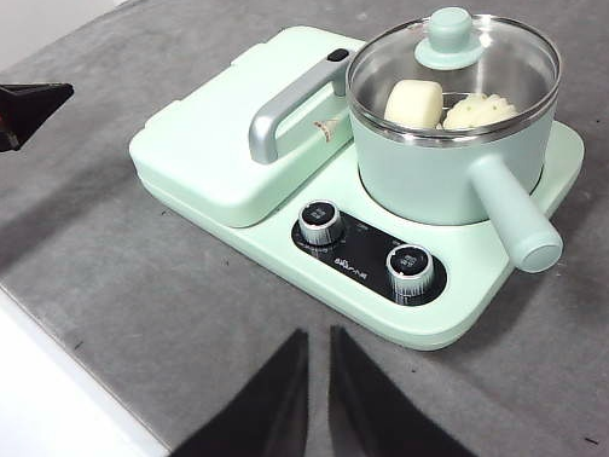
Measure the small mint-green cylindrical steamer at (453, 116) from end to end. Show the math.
True size ≈ 15.5 cm
Edges: (453, 7), (454, 224)
Size in the image = sqrt((454 - 453)^2 + (224 - 7)^2) = 217 px
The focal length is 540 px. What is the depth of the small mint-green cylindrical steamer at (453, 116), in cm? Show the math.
Depth = focal length * true size / size in the image = 540 * 15.5 / 217 = 38.6 cm
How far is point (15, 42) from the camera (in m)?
1.433
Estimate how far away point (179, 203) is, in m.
0.497
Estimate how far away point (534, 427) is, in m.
0.362
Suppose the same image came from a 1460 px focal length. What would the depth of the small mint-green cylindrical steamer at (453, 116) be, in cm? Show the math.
Depth = focal length * true size / size in the image = 1460 * 15.5 / 217 = 104.3 cm
